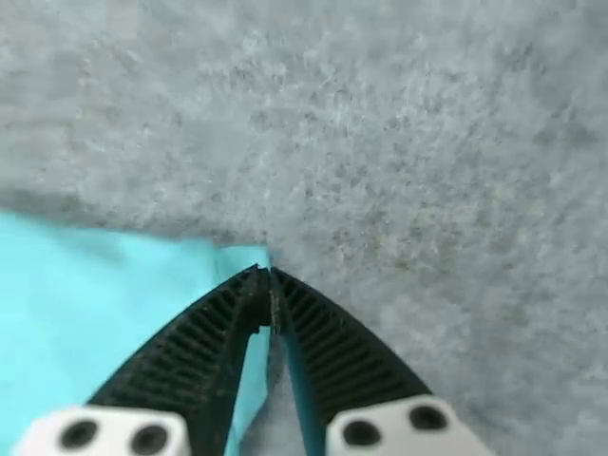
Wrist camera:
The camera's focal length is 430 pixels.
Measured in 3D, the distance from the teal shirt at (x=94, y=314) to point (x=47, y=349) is 2.2 cm.
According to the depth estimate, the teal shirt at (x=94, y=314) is 14.2 cm from the camera.
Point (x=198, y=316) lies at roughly 10.6 cm from the camera.
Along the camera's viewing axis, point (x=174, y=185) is 13.8 cm out.
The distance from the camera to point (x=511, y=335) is 15.2 cm.
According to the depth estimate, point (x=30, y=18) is 12.7 cm from the camera.
